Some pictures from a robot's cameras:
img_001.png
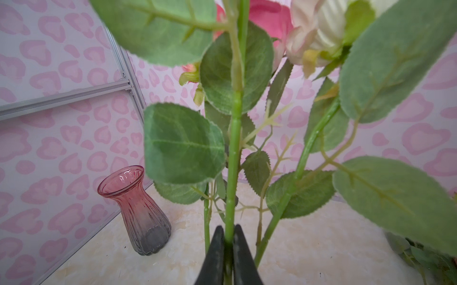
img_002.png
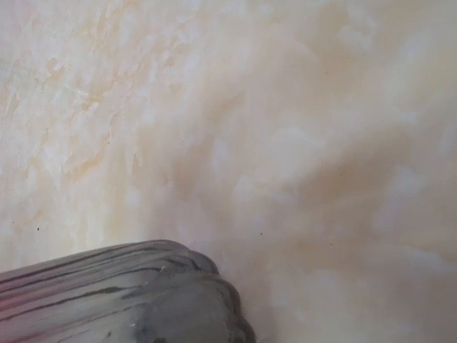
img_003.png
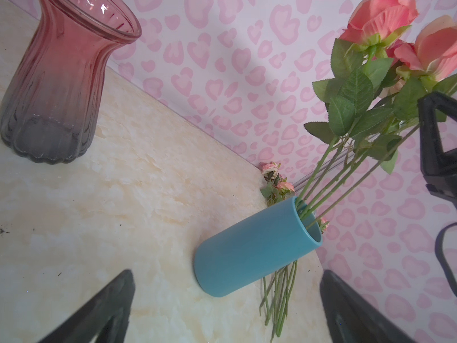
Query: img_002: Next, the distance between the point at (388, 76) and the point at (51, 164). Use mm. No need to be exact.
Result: They're about 287 mm apart.
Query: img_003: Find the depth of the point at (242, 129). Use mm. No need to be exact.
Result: Its depth is about 728 mm.
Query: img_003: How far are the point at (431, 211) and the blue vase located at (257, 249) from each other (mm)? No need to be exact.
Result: About 722 mm apart.
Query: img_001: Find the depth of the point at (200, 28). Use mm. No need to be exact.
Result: It's 73 mm away.
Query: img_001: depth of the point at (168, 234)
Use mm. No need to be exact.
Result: Roughly 453 mm.
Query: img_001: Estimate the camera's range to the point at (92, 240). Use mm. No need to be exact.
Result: Roughly 504 mm from the viewpoint.
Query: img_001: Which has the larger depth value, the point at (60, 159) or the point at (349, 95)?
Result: The point at (60, 159) sits farther back.
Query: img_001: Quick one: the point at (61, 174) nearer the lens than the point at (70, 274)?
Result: no
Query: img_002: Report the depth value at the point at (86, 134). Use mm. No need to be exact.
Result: Estimated at 261 mm.
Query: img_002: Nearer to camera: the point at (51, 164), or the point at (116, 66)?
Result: The nearer one is the point at (116, 66).
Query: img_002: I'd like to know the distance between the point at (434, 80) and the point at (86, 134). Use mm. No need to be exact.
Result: Close to 236 mm.
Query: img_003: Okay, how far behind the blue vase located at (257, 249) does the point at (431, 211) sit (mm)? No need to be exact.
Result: My estimate is 362 mm.
